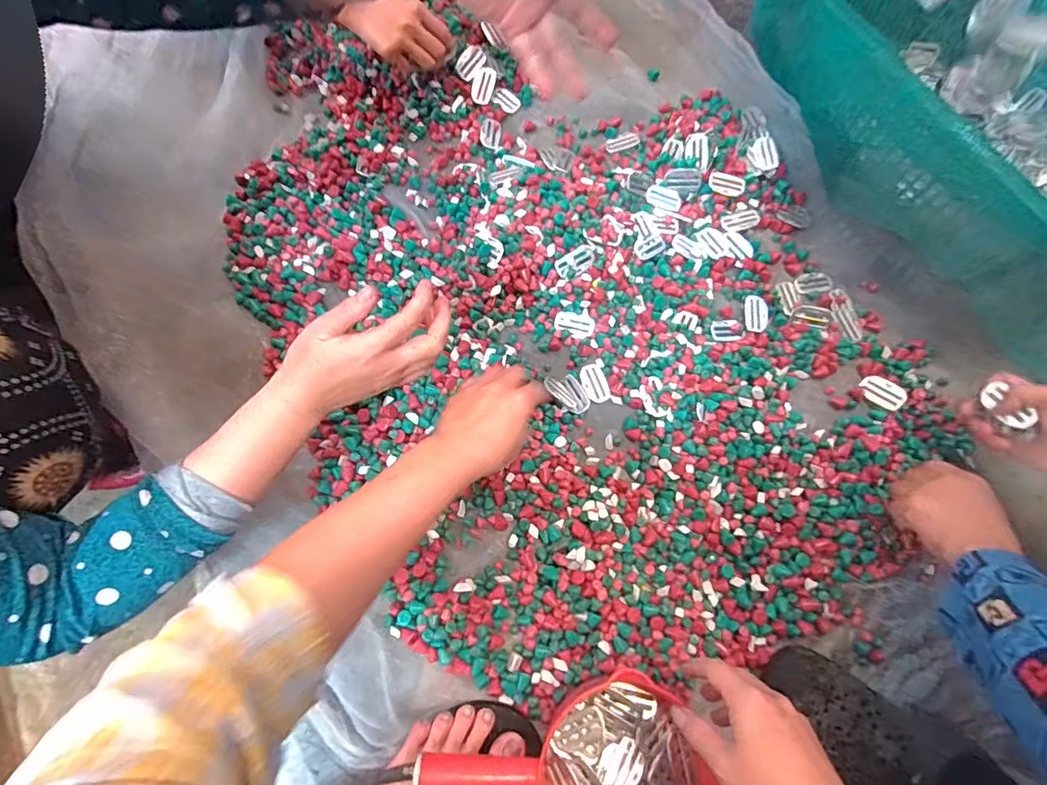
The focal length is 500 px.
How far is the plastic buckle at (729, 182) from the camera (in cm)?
63.7
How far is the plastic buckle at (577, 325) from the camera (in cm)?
59.7
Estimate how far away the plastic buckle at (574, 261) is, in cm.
58.7
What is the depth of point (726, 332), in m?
0.592
